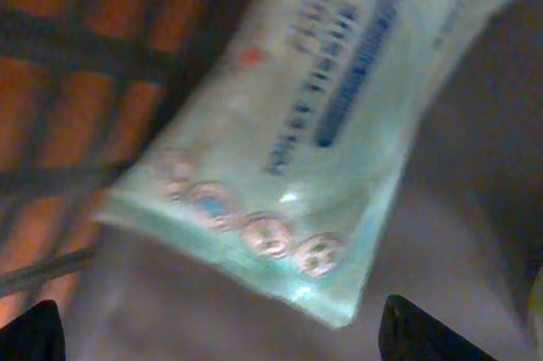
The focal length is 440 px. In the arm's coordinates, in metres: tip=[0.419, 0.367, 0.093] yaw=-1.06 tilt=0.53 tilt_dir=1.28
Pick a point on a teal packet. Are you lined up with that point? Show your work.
Teal packet: at (259, 185)
Where the gripper would land: (257, 282)
Error right in the image ~ 0.004 m
Error up in the image ~ 0.029 m
Image right, in the arm's axes = (cos(yaw), sin(yaw)) = (cos(-1.06), sin(-1.06)) = (0.489, -0.872)
Image up, in the arm's axes = (-sin(yaw), cos(yaw)) = (0.872, 0.489)
Move = error right * image right + error up * image up = 0.004 * (0.489, -0.872) + 0.029 * (0.872, 0.489) = (0.027, 0.011) m
Goal = tip + move = (0.419, 0.367) + (0.027, 0.011) = (0.446, 0.378) m
Distance to move = sqrt(0.027**2 + 0.011**2) = 0.029 m
Lined up (within 0.02 m)? 0.029 >= 0.02, so no
